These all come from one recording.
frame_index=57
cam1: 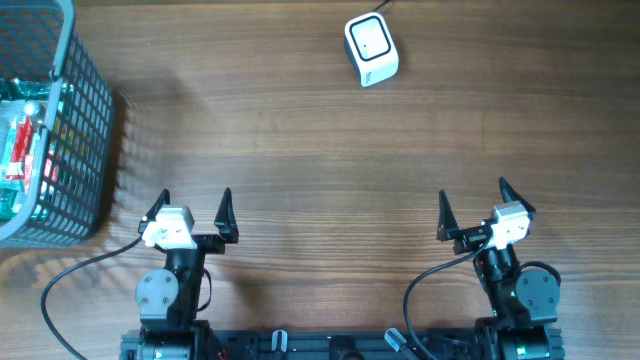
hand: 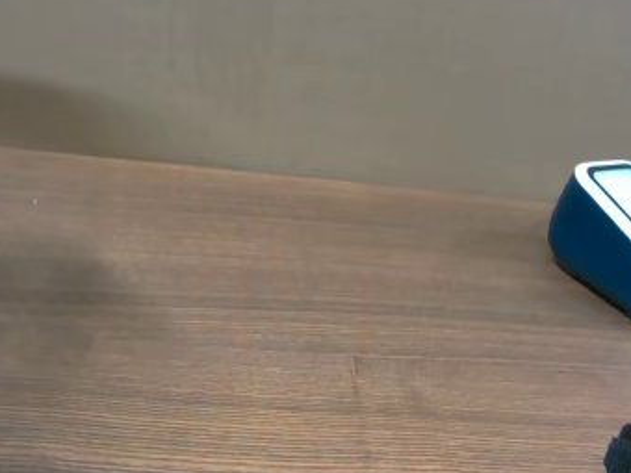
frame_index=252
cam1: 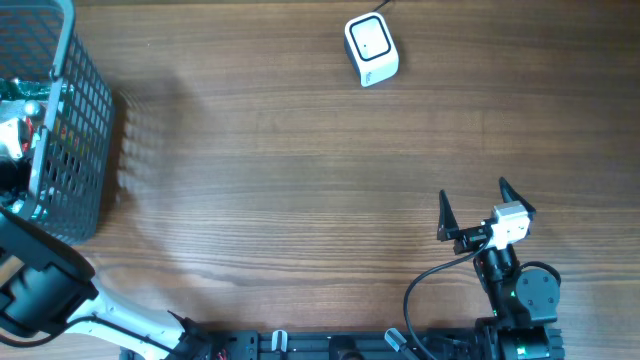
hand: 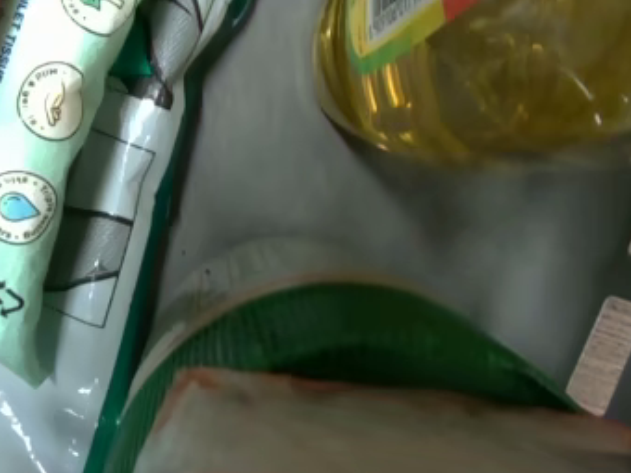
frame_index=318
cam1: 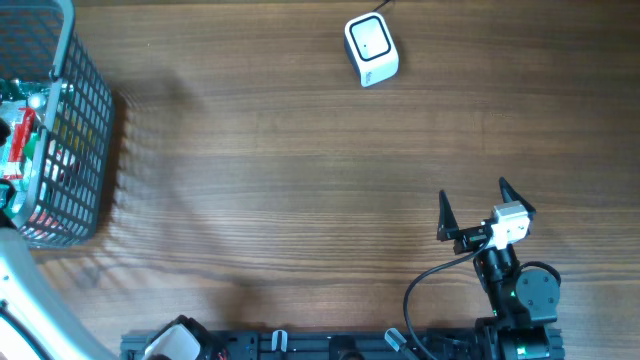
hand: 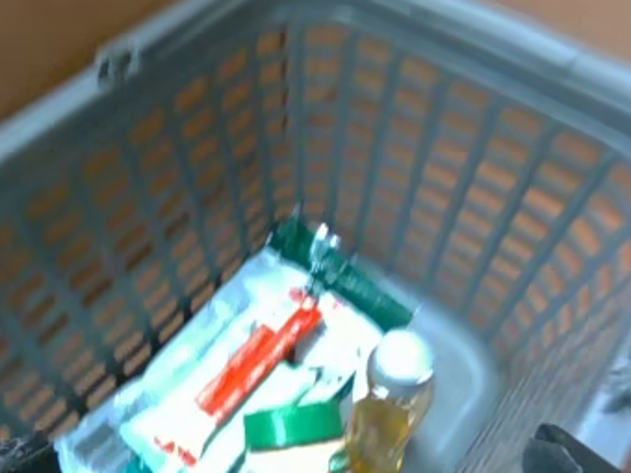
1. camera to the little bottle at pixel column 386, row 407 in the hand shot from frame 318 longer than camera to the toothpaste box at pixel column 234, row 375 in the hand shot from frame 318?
No.
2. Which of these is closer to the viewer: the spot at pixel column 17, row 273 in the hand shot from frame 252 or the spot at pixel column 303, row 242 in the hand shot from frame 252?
spot at pixel column 17, row 273 in the hand shot from frame 252
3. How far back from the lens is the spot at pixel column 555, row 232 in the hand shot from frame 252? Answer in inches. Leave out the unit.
6.1
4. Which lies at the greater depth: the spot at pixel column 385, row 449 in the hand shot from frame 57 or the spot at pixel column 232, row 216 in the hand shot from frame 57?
spot at pixel column 232, row 216 in the hand shot from frame 57
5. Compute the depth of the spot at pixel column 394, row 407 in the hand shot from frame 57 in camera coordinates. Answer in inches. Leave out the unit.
13.9
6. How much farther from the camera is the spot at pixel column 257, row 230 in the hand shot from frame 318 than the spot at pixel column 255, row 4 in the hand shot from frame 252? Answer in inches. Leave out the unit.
15.0
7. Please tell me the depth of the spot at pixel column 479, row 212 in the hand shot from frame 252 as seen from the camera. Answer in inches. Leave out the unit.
6.0
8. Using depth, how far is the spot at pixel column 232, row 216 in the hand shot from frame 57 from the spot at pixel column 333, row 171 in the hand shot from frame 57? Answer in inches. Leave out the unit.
5.8
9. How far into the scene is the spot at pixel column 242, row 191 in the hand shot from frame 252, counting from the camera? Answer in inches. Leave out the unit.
5.5
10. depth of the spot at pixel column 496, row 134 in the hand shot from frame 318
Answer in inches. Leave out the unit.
14.8
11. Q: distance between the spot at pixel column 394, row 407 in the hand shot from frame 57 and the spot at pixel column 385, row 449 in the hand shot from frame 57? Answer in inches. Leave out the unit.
1.3
